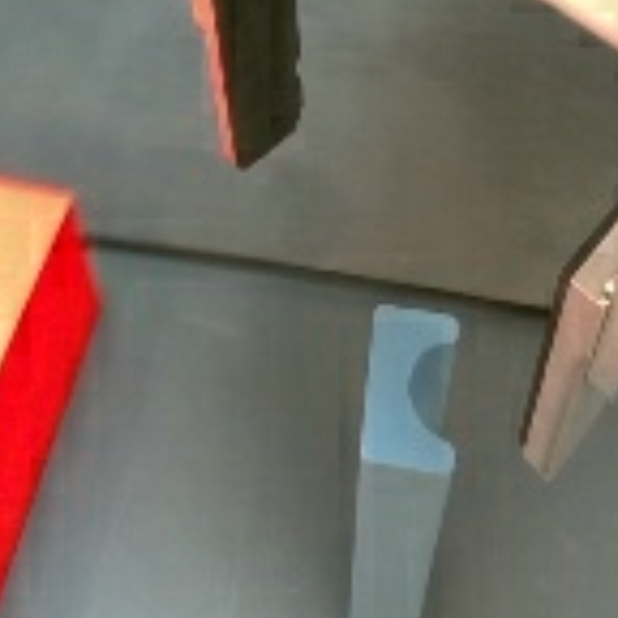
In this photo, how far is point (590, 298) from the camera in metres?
0.110

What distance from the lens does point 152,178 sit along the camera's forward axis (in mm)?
325

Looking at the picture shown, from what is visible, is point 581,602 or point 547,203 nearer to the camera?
point 581,602

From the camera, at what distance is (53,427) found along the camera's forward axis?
28.2cm

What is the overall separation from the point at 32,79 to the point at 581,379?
28.8 cm

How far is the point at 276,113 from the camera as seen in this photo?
15.5 centimetres

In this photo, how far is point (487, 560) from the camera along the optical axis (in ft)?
0.826

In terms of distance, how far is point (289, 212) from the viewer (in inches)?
12.50

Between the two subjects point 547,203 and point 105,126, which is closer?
point 547,203

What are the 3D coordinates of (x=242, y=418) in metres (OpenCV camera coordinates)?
(-0.028, 0.035, 0.287)

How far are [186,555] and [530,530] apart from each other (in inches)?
5.34

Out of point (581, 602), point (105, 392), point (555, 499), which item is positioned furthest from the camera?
point (105, 392)

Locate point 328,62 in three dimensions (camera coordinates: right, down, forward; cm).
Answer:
(0.9, -8.2, 30.8)

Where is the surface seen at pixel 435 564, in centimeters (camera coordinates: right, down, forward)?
(4.9, 7.4, 25.2)

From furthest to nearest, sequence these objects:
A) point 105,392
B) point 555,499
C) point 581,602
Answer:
point 105,392 → point 555,499 → point 581,602

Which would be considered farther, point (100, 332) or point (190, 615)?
point (100, 332)

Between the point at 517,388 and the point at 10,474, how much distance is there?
20.7 cm

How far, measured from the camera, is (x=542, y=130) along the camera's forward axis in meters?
0.298

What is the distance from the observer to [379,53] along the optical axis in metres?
0.304

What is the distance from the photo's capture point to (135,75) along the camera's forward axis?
1.052ft

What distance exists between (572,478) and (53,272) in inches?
8.66

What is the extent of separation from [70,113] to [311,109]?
4.43 inches

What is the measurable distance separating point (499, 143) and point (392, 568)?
16.9 cm
